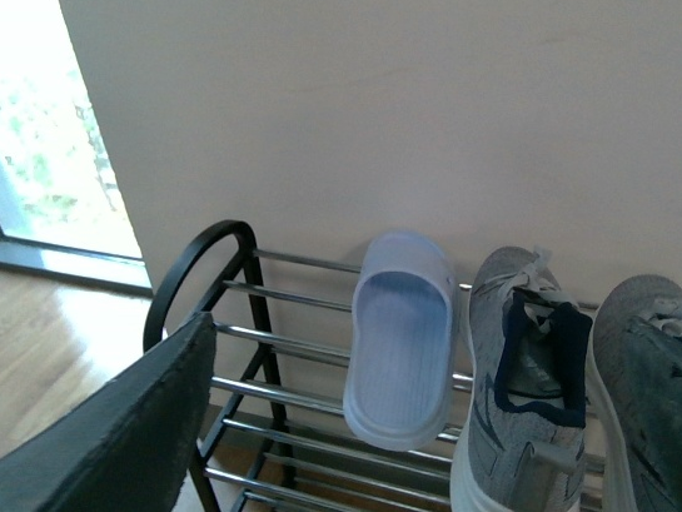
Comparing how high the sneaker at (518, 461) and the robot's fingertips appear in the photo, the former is lower.
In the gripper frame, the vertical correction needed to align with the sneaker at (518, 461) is 178 millimeters down.
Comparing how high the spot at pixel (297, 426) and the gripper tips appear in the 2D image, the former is lower.
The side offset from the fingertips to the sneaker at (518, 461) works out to 68 millimeters to the right.
